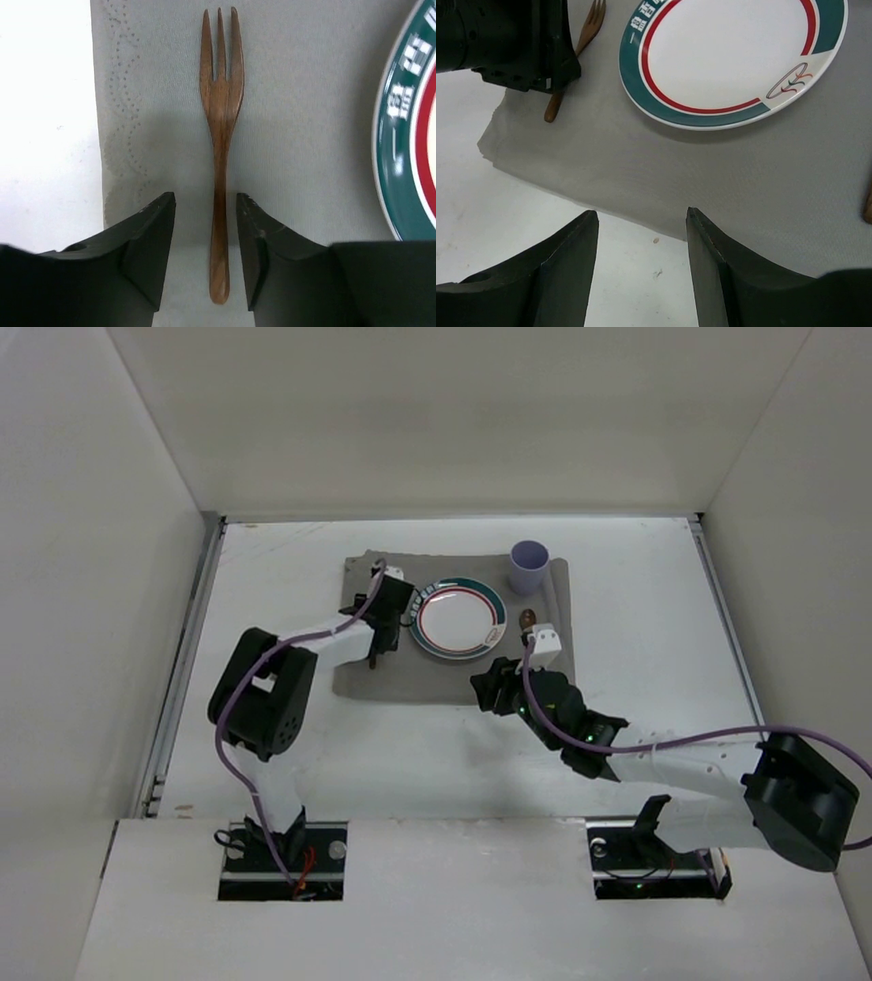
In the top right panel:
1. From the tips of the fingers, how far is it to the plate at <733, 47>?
~0.213 m.
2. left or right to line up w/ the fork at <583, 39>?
Left.
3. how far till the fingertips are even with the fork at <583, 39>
~0.281 m.
